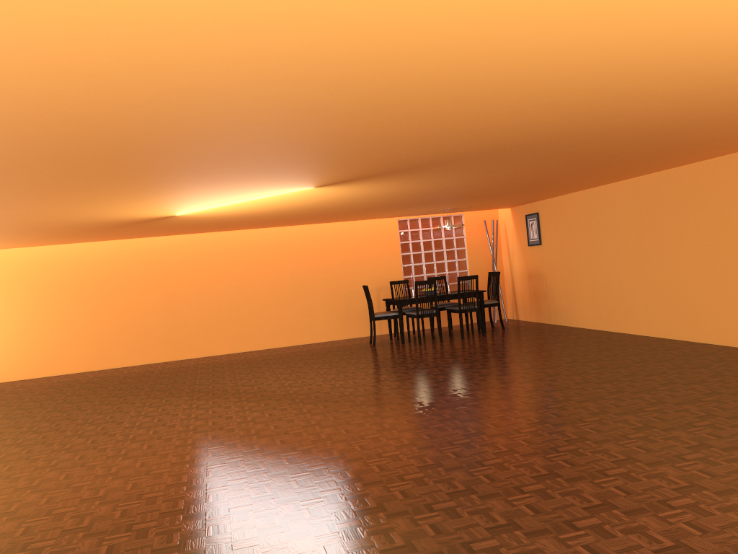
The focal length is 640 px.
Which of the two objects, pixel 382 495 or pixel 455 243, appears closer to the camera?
pixel 382 495

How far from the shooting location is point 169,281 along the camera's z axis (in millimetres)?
8925

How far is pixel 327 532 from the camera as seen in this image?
2568mm

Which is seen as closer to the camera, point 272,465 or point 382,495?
point 382,495

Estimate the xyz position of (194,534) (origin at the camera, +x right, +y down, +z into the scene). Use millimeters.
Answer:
(-730, 1080, 2680)

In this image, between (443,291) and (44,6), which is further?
(443,291)

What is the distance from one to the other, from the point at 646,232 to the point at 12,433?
626cm

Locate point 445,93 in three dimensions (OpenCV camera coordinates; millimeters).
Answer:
(308, -743, 2589)

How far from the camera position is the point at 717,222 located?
581cm

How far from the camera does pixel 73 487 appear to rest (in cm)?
350

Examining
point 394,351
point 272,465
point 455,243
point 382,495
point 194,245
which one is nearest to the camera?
point 382,495

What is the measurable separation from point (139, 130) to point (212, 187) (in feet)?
6.10

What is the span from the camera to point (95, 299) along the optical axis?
28.5ft

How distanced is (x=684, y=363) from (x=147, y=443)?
420 cm

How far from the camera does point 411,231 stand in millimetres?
9806

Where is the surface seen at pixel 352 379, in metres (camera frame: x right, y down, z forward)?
(-0.16, 0.97, 6.06)

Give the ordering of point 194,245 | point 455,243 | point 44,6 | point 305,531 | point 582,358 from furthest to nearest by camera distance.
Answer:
point 455,243, point 194,245, point 582,358, point 305,531, point 44,6

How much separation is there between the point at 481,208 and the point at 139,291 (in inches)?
196

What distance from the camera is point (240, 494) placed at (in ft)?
10.3

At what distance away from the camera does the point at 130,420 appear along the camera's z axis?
514cm

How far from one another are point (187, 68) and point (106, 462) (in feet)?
9.41

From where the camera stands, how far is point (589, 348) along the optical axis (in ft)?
21.2

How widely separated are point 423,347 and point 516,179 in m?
2.63
